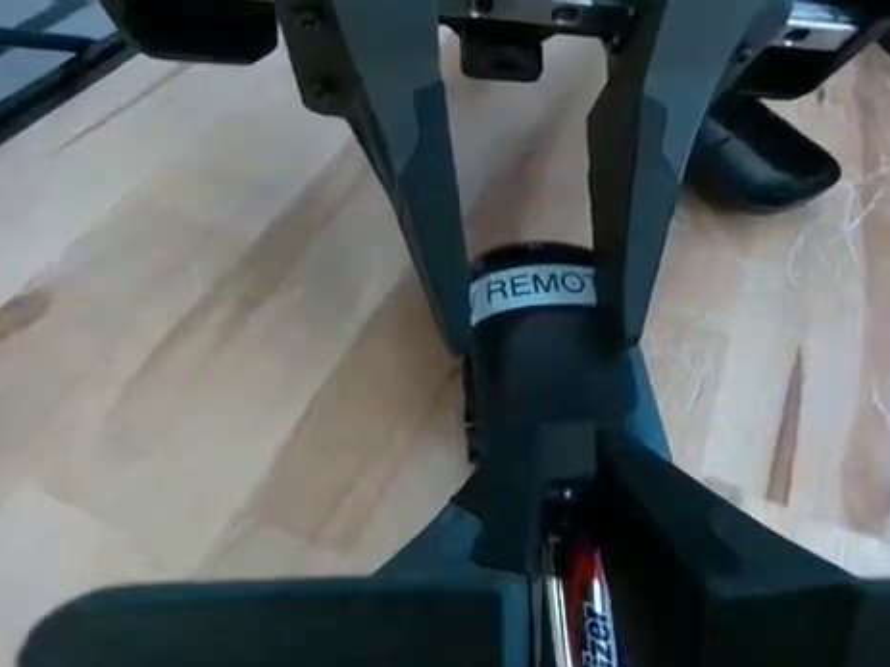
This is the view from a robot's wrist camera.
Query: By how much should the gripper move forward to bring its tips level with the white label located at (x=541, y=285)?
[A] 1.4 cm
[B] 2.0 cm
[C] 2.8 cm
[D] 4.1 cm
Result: [D] 4.1 cm
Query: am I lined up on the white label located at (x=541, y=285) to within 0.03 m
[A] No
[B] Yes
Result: [B] Yes
